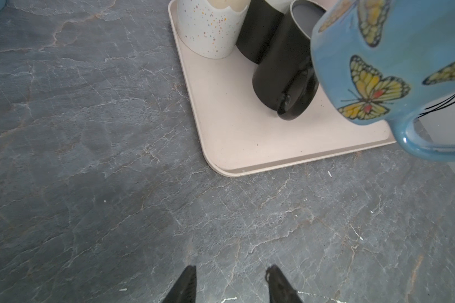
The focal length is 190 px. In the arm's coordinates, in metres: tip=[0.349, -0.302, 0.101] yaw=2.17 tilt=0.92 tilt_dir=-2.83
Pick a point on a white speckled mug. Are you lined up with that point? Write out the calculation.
White speckled mug: pixel (211, 18)
Spot straight below the gripper: (196, 265)
Offset right in the picture ≈ -0.010 m (measured parallel to the ground, though from here the point appears right of the landing spot)
Offset up in the picture ≈ 0.250 m
Picture right, in the arm's axes = (cos(yaw), sin(yaw)) = (cos(2.17), sin(2.17)) = (-0.564, 0.826)
Picture up, in the arm's axes = (-sin(yaw), cos(yaw)) = (-0.826, -0.564)
Move = offset right · picture right + offset up · picture up = -0.010 · (-0.564, 0.826) + 0.250 · (-0.826, -0.564) = (-0.201, -0.149) m
New position = tip + move = (0.349, -0.302) + (-0.201, -0.149) = (0.148, -0.451) m
Length of the move = √((-0.201)² + (-0.149)²) = 0.250 m
Lined up (within 0.02 m)? 0.250 ≥ 0.02, so no
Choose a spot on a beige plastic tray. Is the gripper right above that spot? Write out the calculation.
Beige plastic tray: pixel (250, 142)
Spot straight below the gripper: (196, 265)
Offset right in the picture ≈ 0.060 m
Offset up in the picture ≈ 0.132 m
Picture right, in the arm's axes = (cos(yaw), sin(yaw)) = (cos(2.17), sin(2.17)) = (-0.564, 0.826)
Picture up, in the arm's axes = (-sin(yaw), cos(yaw)) = (-0.826, -0.564)
Move = offset right · picture right + offset up · picture up = 0.060 · (-0.564, 0.826) + 0.132 · (-0.826, -0.564) = (-0.143, -0.025) m
New position = tip + move = (0.349, -0.302) + (-0.143, -0.025) = (0.206, -0.327) m
Length of the move = √((-0.143)² + (-0.025)²) = 0.145 m
Lined up (within 0.02 m)? 0.145 ≥ 0.02, so no
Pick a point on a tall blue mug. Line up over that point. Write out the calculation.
Tall blue mug: pixel (398, 52)
Spot straight below the gripper: (196, 265)
Offset right in the picture ≈ 0.067 m
Offset up in the picture ≈ 0.097 m
Picture right, in the arm's axes = (cos(yaw), sin(yaw)) = (cos(2.17), sin(2.17)) = (-0.564, 0.826)
Picture up, in the arm's axes = (-sin(yaw), cos(yaw)) = (-0.826, -0.564)
Move = offset right · picture right + offset up · picture up = 0.067 · (-0.564, 0.826) + 0.097 · (-0.826, -0.564) = (-0.118, 0.001) m
New position = tip + move = (0.349, -0.302) + (-0.118, 0.001) = (0.231, -0.301) m
Length of the move = √((-0.118)² + 0.001²) = 0.118 m
Lined up to begin with (within 0.02 m)? 0.118 ≥ 0.02, so no
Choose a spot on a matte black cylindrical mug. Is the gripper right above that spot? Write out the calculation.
Matte black cylindrical mug: pixel (285, 81)
Spot straight below the gripper: (196, 265)
Offset right in the picture ≈ 0.090 m
Offset up in the picture ≈ 0.196 m
Picture right, in the arm's axes = (cos(yaw), sin(yaw)) = (cos(2.17), sin(2.17)) = (-0.564, 0.826)
Picture up, in the arm's axes = (-sin(yaw), cos(yaw)) = (-0.826, -0.564)
Move = offset right · picture right + offset up · picture up = 0.090 · (-0.564, 0.826) + 0.196 · (-0.826, -0.564) = (-0.213, -0.036) m
New position = tip + move = (0.349, -0.302) + (-0.213, -0.036) = (0.136, -0.338) m
Length of the move = √((-0.213)² + (-0.036)²) = 0.216 m
Lined up (within 0.02 m)? 0.216 ≥ 0.02, so no
